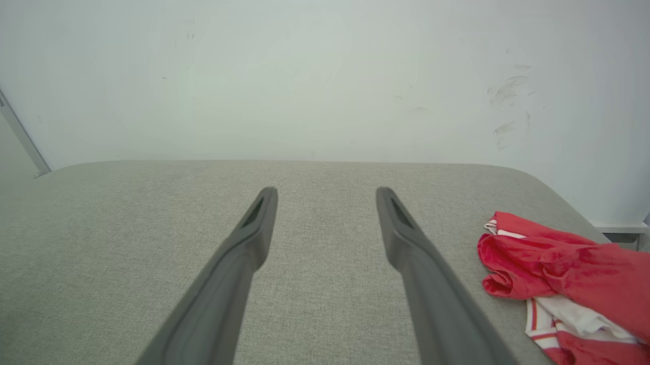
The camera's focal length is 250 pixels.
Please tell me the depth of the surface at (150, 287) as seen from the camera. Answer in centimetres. around 26.3 centimetres
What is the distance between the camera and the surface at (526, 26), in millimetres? around 482 millimetres
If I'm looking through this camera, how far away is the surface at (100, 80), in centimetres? around 65.3 centimetres
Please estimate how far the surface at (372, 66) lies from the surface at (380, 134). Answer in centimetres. around 16.4 centimetres
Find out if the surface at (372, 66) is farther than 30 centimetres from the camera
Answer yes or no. yes
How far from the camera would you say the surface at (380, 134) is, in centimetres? around 63.5 centimetres
